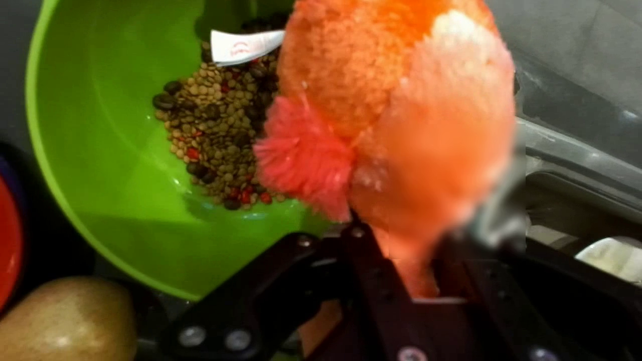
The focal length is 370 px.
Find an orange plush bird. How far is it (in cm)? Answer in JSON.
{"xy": [386, 144], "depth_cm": 11.3}
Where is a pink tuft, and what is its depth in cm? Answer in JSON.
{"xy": [304, 156], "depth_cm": 12.0}
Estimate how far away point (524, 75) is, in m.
0.316
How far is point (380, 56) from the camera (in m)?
0.107
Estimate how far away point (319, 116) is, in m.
0.119
